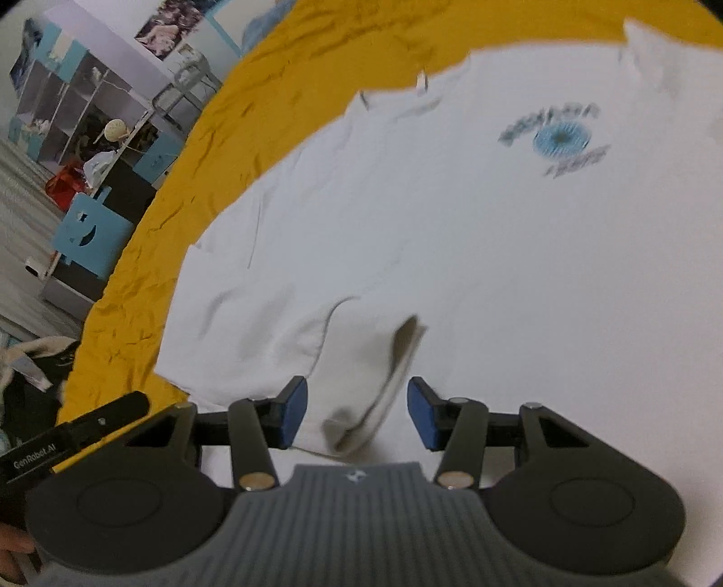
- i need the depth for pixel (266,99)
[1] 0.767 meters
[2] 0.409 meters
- [1] 0.767 meters
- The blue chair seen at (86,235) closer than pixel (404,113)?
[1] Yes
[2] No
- [2] No
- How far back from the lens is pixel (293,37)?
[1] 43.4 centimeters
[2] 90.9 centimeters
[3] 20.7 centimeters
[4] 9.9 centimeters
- [2] 90.9 centimeters
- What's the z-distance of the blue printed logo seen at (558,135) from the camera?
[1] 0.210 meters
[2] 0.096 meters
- [1] 0.210 meters
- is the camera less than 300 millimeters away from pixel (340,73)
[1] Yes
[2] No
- [2] No
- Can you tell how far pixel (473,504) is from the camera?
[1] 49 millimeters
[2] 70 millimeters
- [1] 49 millimeters
